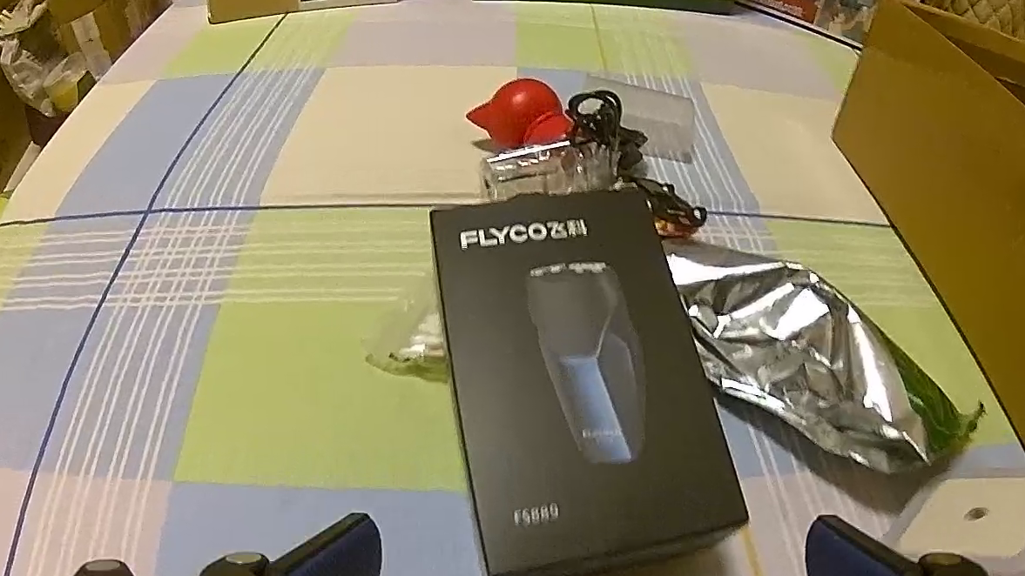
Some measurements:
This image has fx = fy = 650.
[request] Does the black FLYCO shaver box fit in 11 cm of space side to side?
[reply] yes
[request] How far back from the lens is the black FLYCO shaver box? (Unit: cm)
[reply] roughly 18.8 cm
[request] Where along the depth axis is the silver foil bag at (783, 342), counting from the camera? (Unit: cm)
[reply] roughly 26.3 cm
